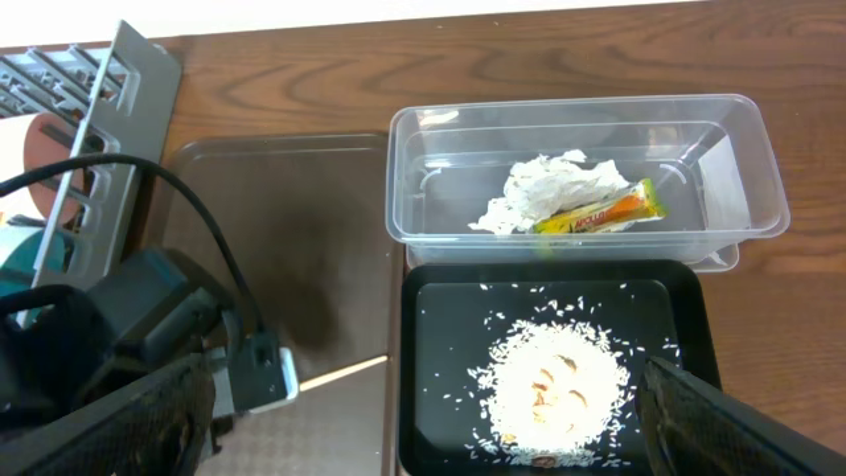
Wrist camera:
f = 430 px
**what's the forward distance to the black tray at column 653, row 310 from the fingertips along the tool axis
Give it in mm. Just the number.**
272

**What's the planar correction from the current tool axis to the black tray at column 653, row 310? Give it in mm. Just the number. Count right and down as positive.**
(223, 163)

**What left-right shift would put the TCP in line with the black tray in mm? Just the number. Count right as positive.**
223

